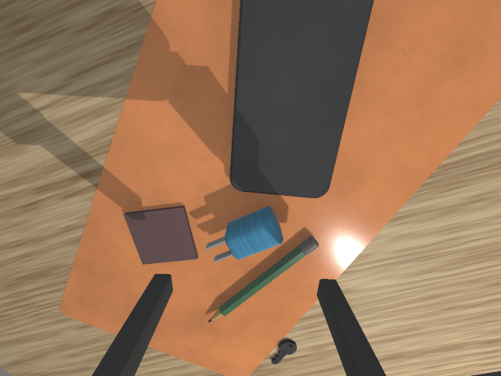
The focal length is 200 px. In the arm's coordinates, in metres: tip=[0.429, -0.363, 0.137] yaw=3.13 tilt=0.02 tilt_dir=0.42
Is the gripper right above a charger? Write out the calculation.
Charger: at (250, 235)
Spot straight below the gripper: (247, 247)
Gap right in the image ≈ 0.002 m
Gap up in the image ≈ 0.029 m
Image right, in the arm's axes = (cos(yaw), sin(yaw)) = (cos(3.13), sin(3.13)) = (-1.000, 0.012)
Image up, in the arm's axes = (-sin(yaw), cos(yaw)) = (-0.012, -1.000)
Move = gap right × image right + gap up × image up = 0.002 × (-1.000, 0.012) + 0.029 × (-0.012, -1.000) = (-0.002, -0.029) m
Target = tip + move = (0.429, -0.363) + (-0.002, -0.029) = (0.427, -0.392) m
Length of the move = √((-0.002)² + (-0.029)²) = 0.029 m
Lined up (within 0.02 m)? 0.029 ≥ 0.02, so no
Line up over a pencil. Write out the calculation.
Pencil: at (267, 276)
Spot straight below the gripper: (247, 247)
Gap right in the image ≈ 0.018 m
Gap up in the image ≈ -0.023 m
Image right, in the arm's axes = (cos(yaw), sin(yaw)) = (cos(3.13), sin(3.13)) = (-1.000, 0.012)
Image up, in the arm's axes = (-sin(yaw), cos(yaw)) = (-0.012, -1.000)
Move = gap right × image right + gap up × image up = 0.018 × (-1.000, 0.012) + (-0.023) × (-0.012, -1.000) = (-0.018, 0.023) m
Target = tip + move = (0.429, -0.363) + (-0.018, 0.023) = (0.411, -0.340) m
Length of the move = √((-0.018)² + 0.023²) = 0.029 m
Lined up before moving (within 0.02 m)? 0.029 ≥ 0.02, so no
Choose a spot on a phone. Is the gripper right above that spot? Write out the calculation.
Phone: at (293, 92)
Spot straight below the gripper: (247, 247)
Gap right in the image ≈ 0.025 m
Gap up in the image ≈ 0.121 m
Image right, in the arm's axes = (cos(yaw), sin(yaw)) = (cos(3.13), sin(3.13)) = (-1.000, 0.012)
Image up, in the arm's axes = (-sin(yaw), cos(yaw)) = (-0.012, -1.000)
Move = gap right × image right + gap up × image up = 0.025 × (-1.000, 0.012) + 0.121 × (-0.012, -1.000) = (-0.026, -0.121) m
Target = tip + move = (0.429, -0.363) + (-0.026, -0.121) = (0.403, -0.484) m
Length of the move = √((-0.026)² + (-0.121)²) = 0.124 m
Lined up (within 0.02 m)? 0.124 ≥ 0.02, so no
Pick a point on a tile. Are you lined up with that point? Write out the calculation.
Tile: at (162, 235)
Spot straight below the gripper: (247, 247)
Gap right in the image ≈ -0.071 m
Gap up in the image ≈ 0.010 m
Image right, in the arm's axes = (cos(yaw), sin(yaw)) = (cos(3.13), sin(3.13)) = (-1.000, 0.012)
Image up, in the arm's axes = (-sin(yaw), cos(yaw)) = (-0.012, -1.000)
Move = gap right × image right + gap up × image up = -0.071 × (-1.000, 0.012) + 0.010 × (-0.012, -1.000) = (0.071, -0.011) m
Target = tip + move = (0.429, -0.363) + (0.071, -0.011) = (0.500, -0.374) m
Length of the move = √(0.071² + (-0.011)²) = 0.072 m
Lined up (within 0.02 m)? 0.072 ≥ 0.02, so no
